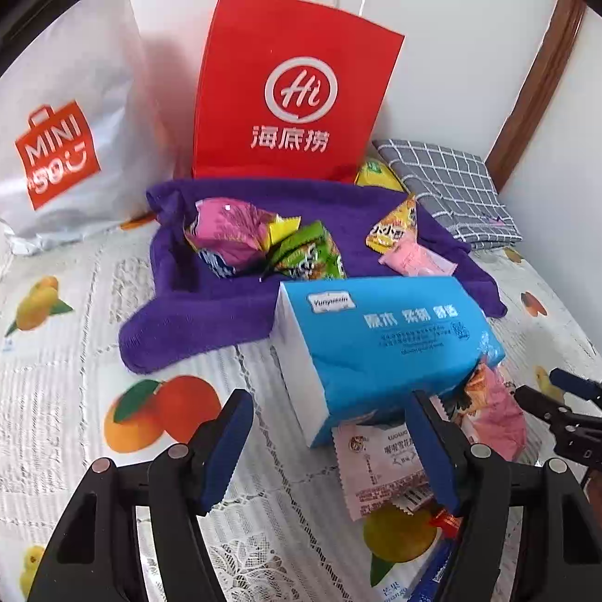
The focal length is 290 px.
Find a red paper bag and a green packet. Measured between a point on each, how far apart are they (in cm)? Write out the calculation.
Red paper bag: at (291, 88), depth ≈ 23.2 cm
Green packet: at (309, 253), depth ≈ 21.7 cm
Offset across the image ≈ 20.4 cm
Depth offset = 23.2 - 21.7 = 1.5 cm
Distance = sqrt(offset across the image^2 + depth offset^2) = sqrt(20.4^2 + 1.5^2) = 20.5 cm
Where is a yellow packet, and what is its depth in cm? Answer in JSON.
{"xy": [389, 230], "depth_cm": 31.7}
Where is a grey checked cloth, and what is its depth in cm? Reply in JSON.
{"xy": [450, 182], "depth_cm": 46.7}
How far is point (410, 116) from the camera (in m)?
0.42
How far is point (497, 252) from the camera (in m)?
0.46
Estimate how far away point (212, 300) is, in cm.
17.2
